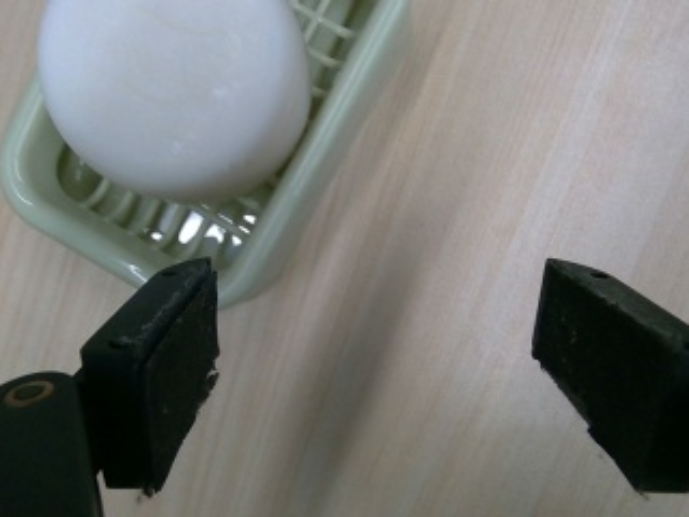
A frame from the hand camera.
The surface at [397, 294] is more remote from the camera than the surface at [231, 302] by 1.1 inches.
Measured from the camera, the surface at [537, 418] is 6.4 inches away.
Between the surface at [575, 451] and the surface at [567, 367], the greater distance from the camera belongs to the surface at [575, 451].
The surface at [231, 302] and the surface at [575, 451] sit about 5.0 inches from each other.
